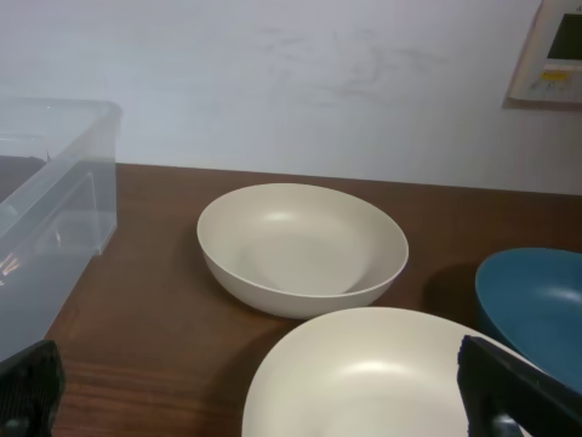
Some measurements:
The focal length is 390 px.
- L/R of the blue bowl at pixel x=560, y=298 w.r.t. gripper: right
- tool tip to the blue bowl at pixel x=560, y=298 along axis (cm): 24.0
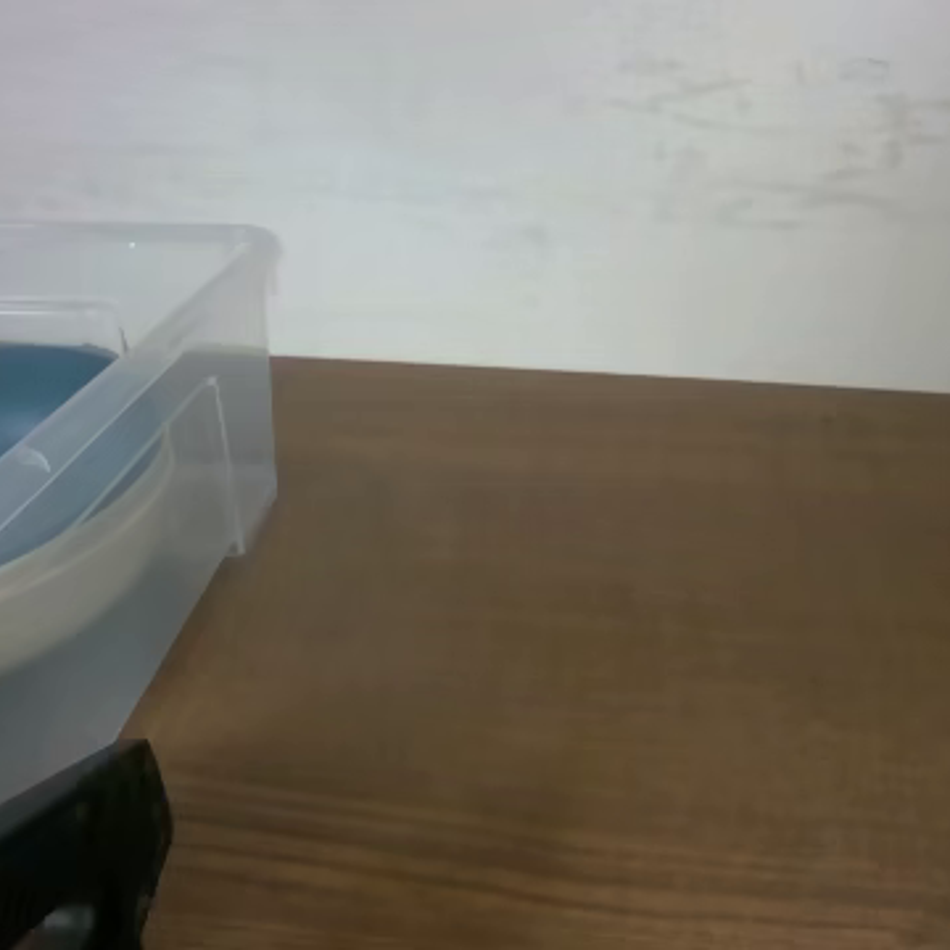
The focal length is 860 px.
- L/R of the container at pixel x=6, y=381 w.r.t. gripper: left
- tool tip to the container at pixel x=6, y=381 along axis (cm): 32.3
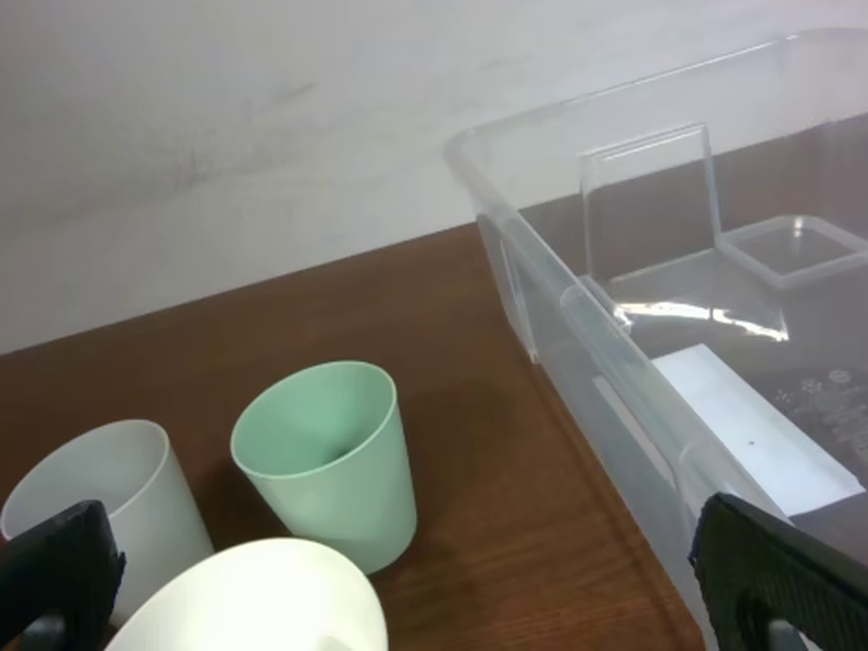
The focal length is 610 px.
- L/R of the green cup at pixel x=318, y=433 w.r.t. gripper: left
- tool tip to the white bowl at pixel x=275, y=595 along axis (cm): 11.4
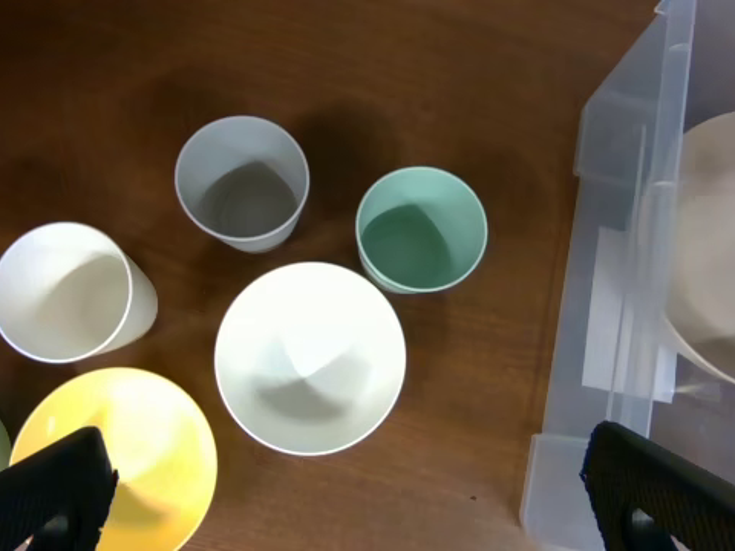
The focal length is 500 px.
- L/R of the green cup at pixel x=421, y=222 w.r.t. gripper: right
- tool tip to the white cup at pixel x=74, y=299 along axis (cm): 22.8
